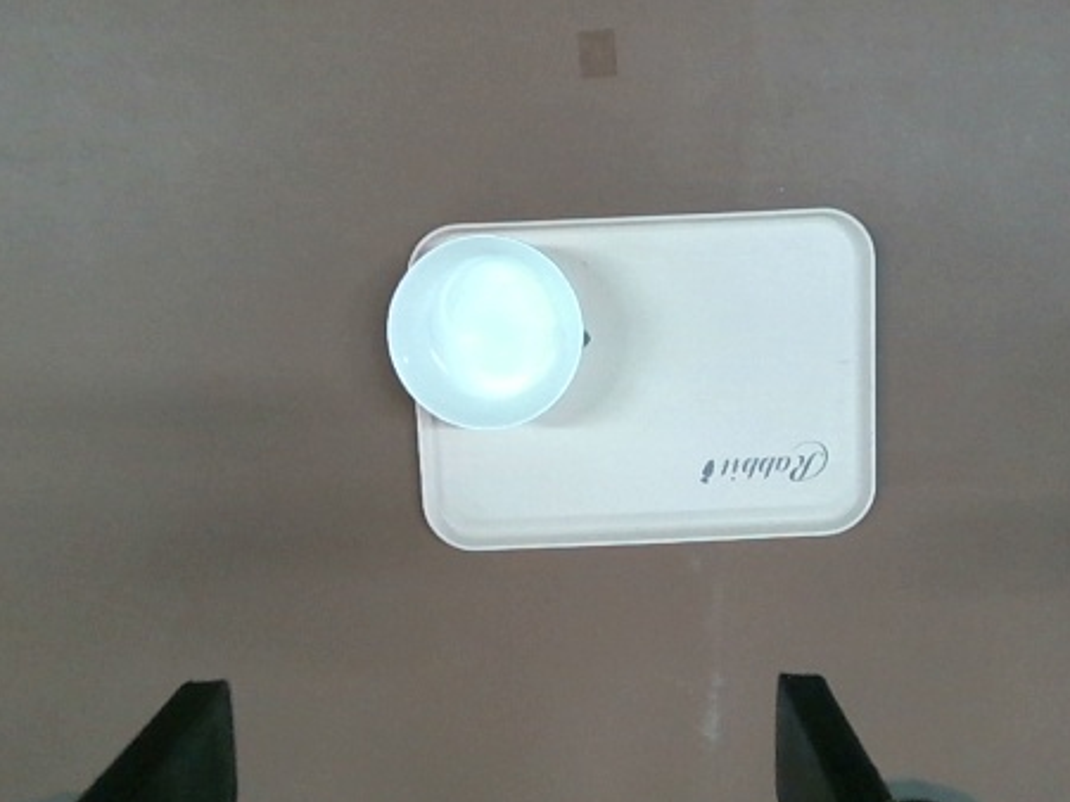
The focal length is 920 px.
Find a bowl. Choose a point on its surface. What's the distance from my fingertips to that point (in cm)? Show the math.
Where the fingertips would meet: pixel (509, 695), depth ≈ 16.4 cm
Bowl: pixel (482, 323), depth ≈ 59.2 cm
Ahead = object depth − fingertip depth = 59.2 − 16.4 = 42.8 cm
Right of the fingertips ≈ -4.4 cm
Down from the fingertips ≈ -7.7 cm
Total distance = √(ahead² + right² + down²) = √(42.8² + (-4.4)² + (-7.7)²) = 43.7 cm
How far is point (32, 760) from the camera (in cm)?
64.7
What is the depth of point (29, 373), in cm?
61.5
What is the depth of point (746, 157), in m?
0.599
